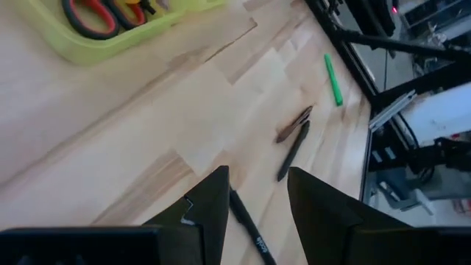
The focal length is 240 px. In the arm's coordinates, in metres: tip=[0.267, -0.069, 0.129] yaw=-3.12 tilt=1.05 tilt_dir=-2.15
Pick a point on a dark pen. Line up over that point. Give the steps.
Dark pen: at (246, 220)
Spot straight below the gripper: (140, 207)
Gap right in the picture ≈ 0.112 m
Gap up in the picture ≈ -0.002 m
Picture right, in the arm's axes = (cos(yaw), sin(yaw)) = (cos(-3.12), sin(-3.12)) = (-1.000, -0.022)
Picture up, in the arm's axes = (-sin(yaw), cos(yaw)) = (0.022, -1.000)
Move = gap right × picture right + gap up × picture up = 0.112 × (-1.000, -0.022) + (-0.002) × (0.022, -1.000) = (-0.112, 0.000) m
Target = tip + move = (0.267, -0.069) + (-0.112, 0.000) = (0.155, -0.069) m
Distance to move = √((-0.112)² + 0.000²) = 0.112 m
Lined up before moving (within 0.02 m)? 0.112 ≥ 0.02, so no
